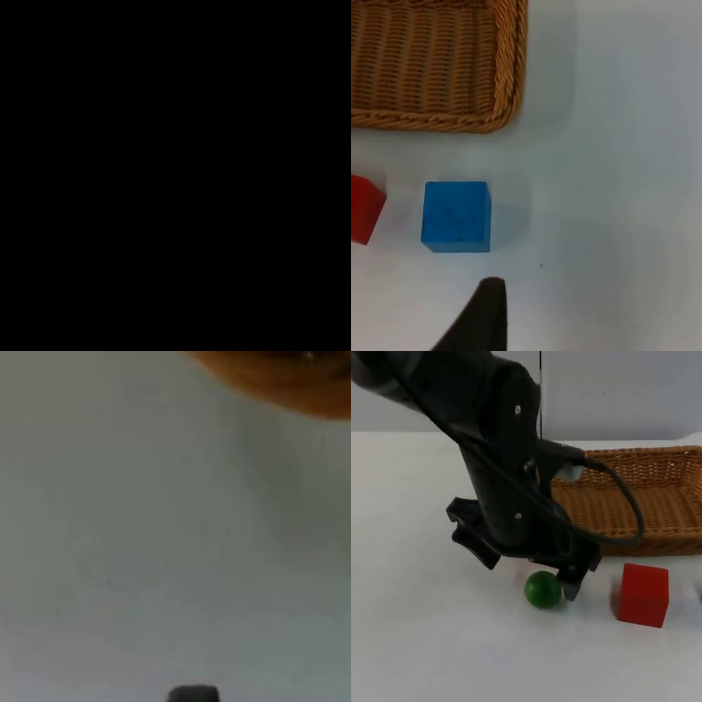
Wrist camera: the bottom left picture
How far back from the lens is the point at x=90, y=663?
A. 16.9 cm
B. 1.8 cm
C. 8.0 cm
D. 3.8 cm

A

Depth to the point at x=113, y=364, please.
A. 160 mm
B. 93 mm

A

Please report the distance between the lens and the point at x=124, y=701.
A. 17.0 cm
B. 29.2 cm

A

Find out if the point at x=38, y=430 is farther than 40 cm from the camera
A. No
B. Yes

A

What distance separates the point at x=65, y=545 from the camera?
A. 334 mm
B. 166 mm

B

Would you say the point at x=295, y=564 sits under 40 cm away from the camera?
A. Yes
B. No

A

